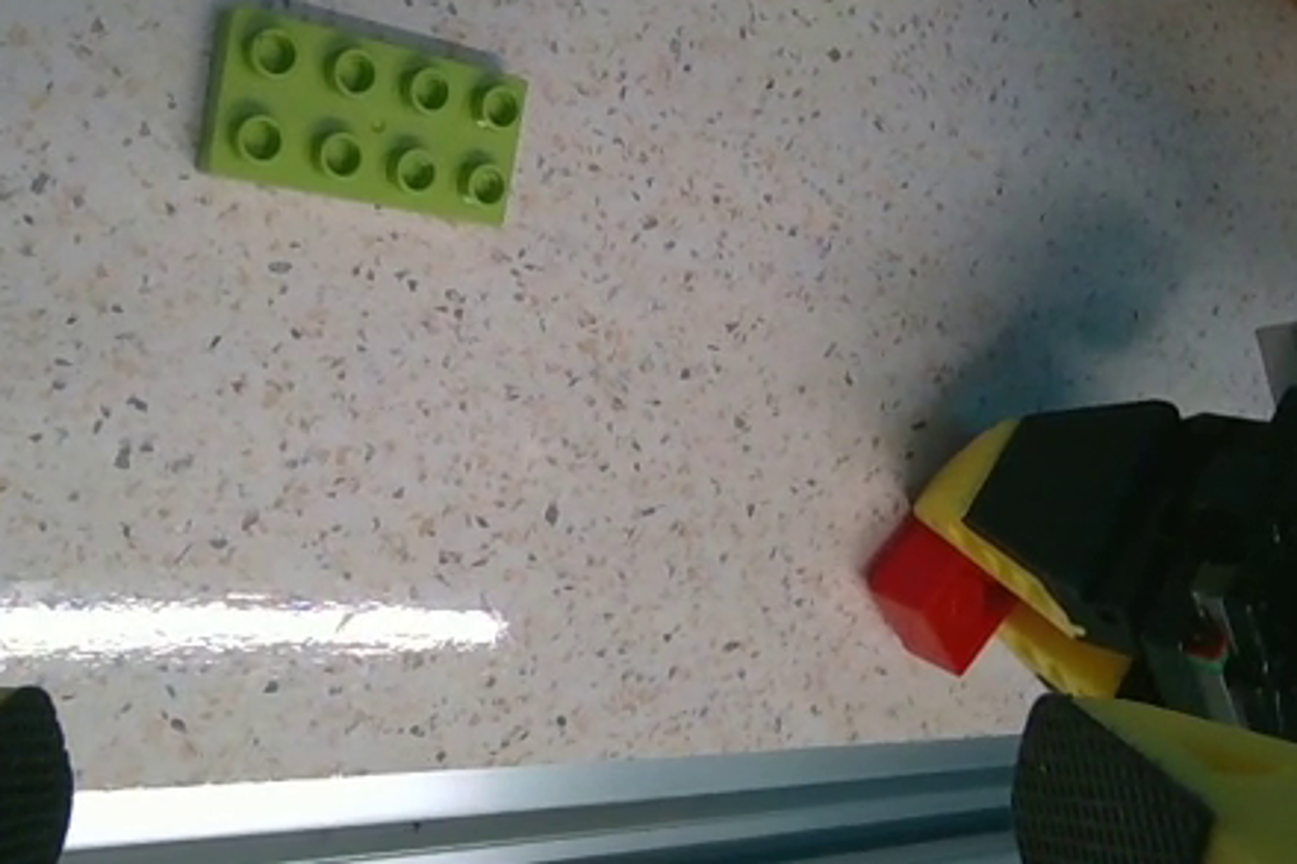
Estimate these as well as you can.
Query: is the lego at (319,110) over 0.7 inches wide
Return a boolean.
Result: true
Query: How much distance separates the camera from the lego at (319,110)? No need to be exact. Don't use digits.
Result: nine inches
